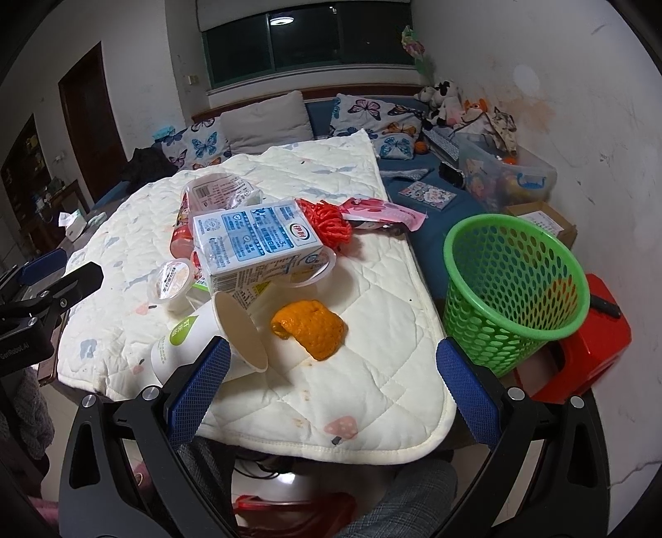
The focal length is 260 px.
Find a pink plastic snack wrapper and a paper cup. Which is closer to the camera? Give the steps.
Pink plastic snack wrapper: at (373, 210), depth ≈ 32.0 cm
Paper cup: at (221, 316), depth ≈ 16.3 cm
Depths: 16.3 < 32.0
Closer to the camera: paper cup
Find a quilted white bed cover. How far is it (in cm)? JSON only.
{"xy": [377, 404], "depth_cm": 17.8}
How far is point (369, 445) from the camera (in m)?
0.159
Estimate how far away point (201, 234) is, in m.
0.189
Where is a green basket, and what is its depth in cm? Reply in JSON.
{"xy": [518, 288], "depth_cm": 43.9}
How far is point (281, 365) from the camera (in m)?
0.208
